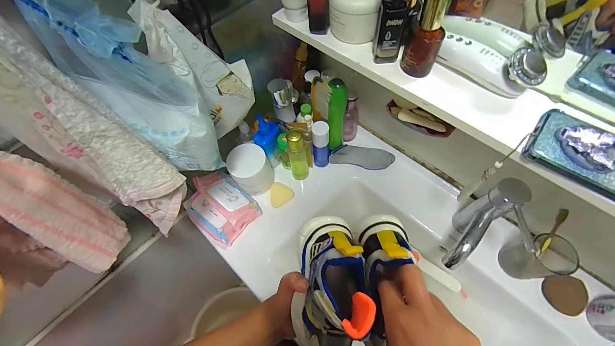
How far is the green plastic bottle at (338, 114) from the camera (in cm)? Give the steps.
Edges: (337, 78), (335, 148)
Actual size ≈ 15.8 cm
Size in the image = √((337 − 335)² + (148 − 78)²) = 70 px
Focal length ≈ 260 px
Depth = focal length × actual size ÷ size in the image = 260 × 15.8 ÷ 70 = 58.7 cm
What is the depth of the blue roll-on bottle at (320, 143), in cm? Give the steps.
Edges: (320, 120), (321, 167)
Actual size ≈ 11.2 cm
Size in the image = √((321 − 320)² + (167 − 120)²) = 47 px
Depth = focal length × actual size ÷ size in the image = 260 × 11.2 ÷ 47 = 62.0 cm
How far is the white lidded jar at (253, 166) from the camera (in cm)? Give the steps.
Edges: (237, 145), (263, 193)
Actual size ≈ 13.1 cm
Size in the image = √((263 − 237)² + (193 − 145)²) = 55 px
Depth = focal length × actual size ÷ size in the image = 260 × 13.1 ÷ 55 = 61.9 cm
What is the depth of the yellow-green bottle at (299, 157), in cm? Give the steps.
Edges: (296, 129), (301, 180)
Actual size ≈ 11.8 cm
Size in the image = √((301 − 296)² + (180 − 129)²) = 51 px
Depth = focal length × actual size ÷ size in the image = 260 × 11.8 ÷ 51 = 60.2 cm
